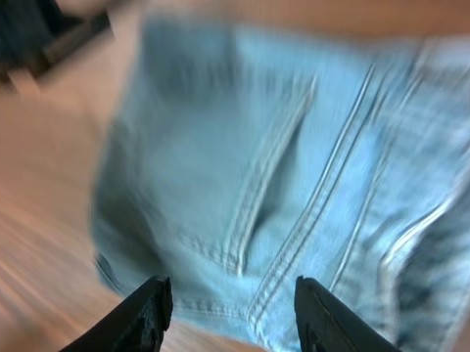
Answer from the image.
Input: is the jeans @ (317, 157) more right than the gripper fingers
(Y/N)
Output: Y
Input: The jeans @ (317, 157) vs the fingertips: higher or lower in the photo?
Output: higher
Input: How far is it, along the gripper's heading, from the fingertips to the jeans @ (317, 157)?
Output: approximately 159 millimetres
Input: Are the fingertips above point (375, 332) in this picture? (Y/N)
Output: Y
